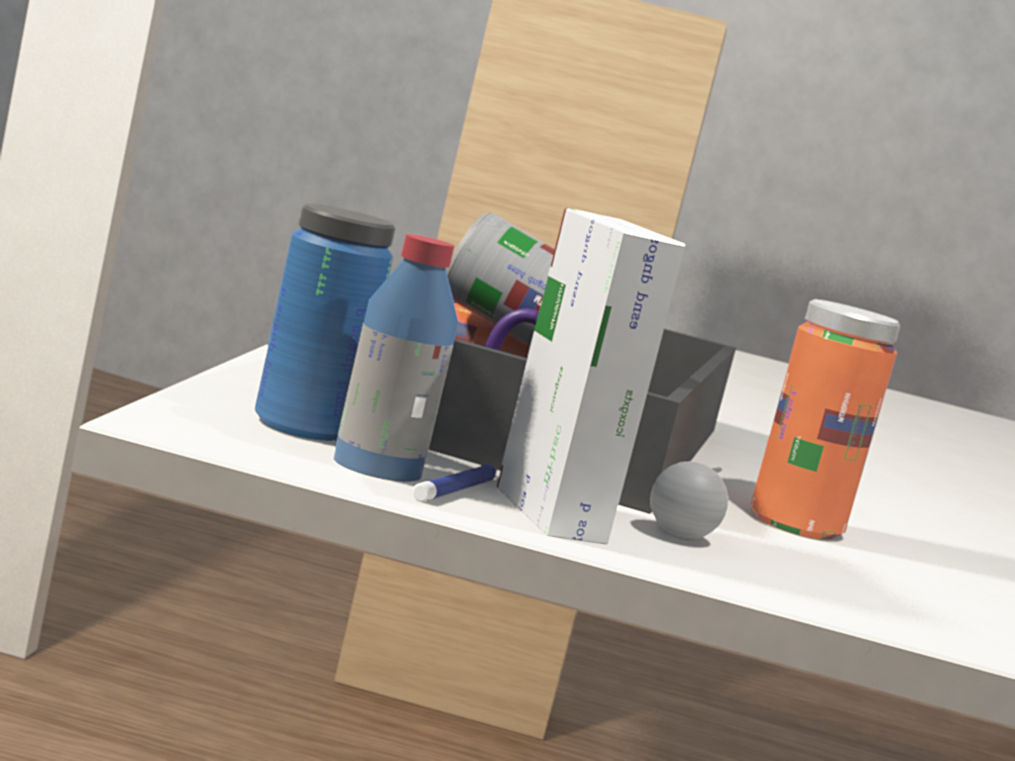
<question>Camera distance of the surface at (936, 66)?
A. 7 ft
B. 12 ft</question>
<answer>B</answer>
<question>Say the depth of the surface at (518, 58).
A. 1 ft
B. 8 ft
C. 4 ft
D. 3 ft</question>
<answer>B</answer>
<question>Find the real distance, not the image one, between the surface at (518, 58) and the ball @ (689, 500).
A. 11 ft
B. 5 ft</question>
<answer>B</answer>
<question>Estimate the distance that separates the pen @ (454, 483) and the surface at (324, 75).
A. 5 ft
B. 11 ft
C. 2 ft</question>
<answer>B</answer>
<question>Distance of the pen @ (454, 483) from the lens?
A. 3 ft
B. 2 ft</question>
<answer>A</answer>
<question>Please report the distance between the lens and the box @ (588, 374).
A. 6 ft
B. 3 ft</question>
<answer>B</answer>
<question>Compute the depth of the surface at (189, 508) in camera coordinates.
A. 4 ft
B. 2 ft
C. 6 ft
D. 11 ft</question>
<answer>D</answer>
